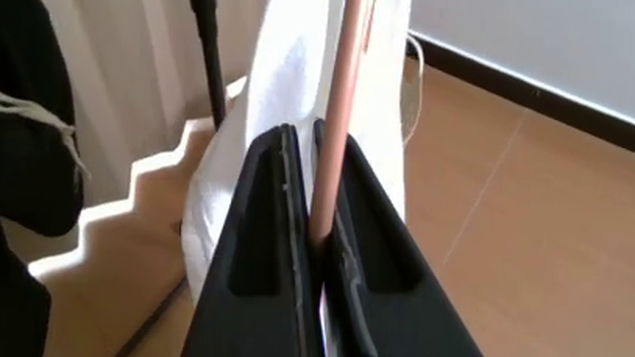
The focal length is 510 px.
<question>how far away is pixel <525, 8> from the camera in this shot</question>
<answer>It's 1339 millimeters away.</answer>
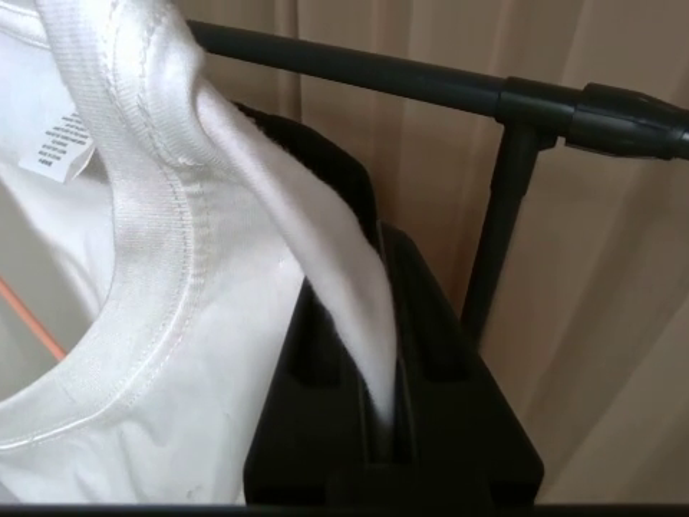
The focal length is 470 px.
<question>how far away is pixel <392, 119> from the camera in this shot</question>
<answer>It's 715 millimeters away.</answer>
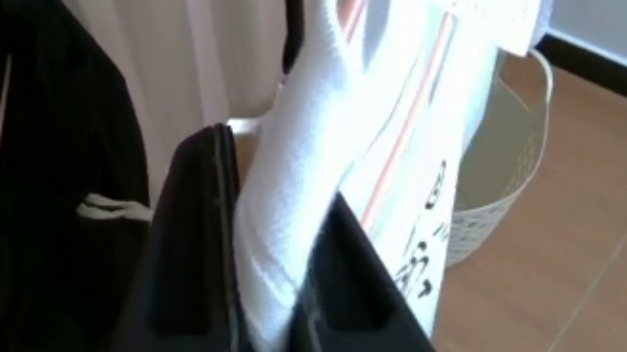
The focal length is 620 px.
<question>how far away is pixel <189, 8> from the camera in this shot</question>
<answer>It's 1024 millimeters away.</answer>
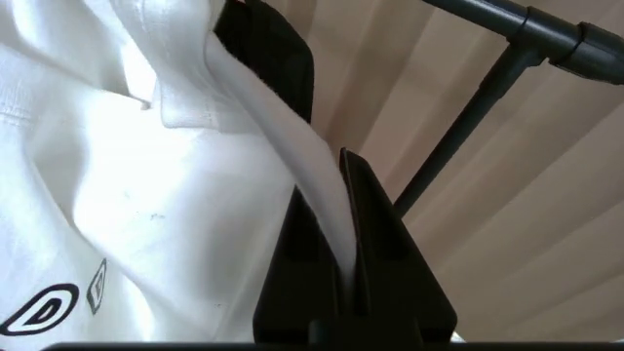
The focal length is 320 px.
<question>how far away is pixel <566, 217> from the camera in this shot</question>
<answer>It's 712 millimeters away.</answer>
